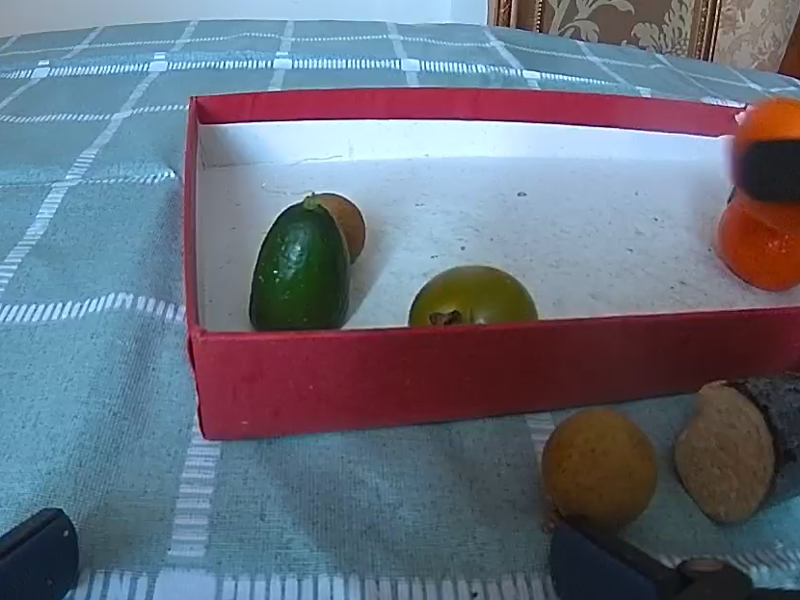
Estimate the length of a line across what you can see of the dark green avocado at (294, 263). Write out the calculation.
Actual size: about 2.7 cm
Edge pixels: (256, 262), (349, 265)
Apparent size = sqrt((349 - 256)^2 + (265 - 262)^2) = 93 px
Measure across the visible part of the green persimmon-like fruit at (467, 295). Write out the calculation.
Actual size: about 3.1 cm
Edge pixels: (414, 297), (528, 293)
Apparent size = sqrt((528 - 414)^2 + (297 - 293)^2) = 114 px
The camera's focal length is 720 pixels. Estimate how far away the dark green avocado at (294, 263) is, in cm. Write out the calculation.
Distance = focal length * actual size / apparent size = 720 * 2.7 / 93 = 20.9 cm
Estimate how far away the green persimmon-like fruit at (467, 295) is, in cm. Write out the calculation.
Distance = focal length * actual size / apparent size = 720 * 3.1 / 114 = 19.6 cm
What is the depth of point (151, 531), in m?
0.16
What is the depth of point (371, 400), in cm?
17.7
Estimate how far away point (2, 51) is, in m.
0.56
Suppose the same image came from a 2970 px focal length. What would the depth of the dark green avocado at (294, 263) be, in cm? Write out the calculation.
Distance = focal length * actual size / apparent size = 2970 * 2.7 / 93 = 86.2 cm
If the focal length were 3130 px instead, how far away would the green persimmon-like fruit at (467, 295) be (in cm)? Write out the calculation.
Distance = focal length * actual size / apparent size = 3130 * 3.1 / 114 = 85.1 cm
